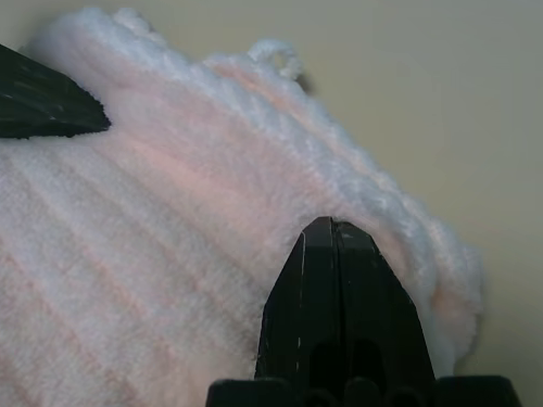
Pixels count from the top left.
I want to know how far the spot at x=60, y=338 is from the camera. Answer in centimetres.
15.0
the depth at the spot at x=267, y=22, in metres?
0.203
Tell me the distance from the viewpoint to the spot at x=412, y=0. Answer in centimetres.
20.9
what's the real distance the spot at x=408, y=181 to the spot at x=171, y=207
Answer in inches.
3.7
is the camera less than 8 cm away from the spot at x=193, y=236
No
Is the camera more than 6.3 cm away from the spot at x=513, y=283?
Yes
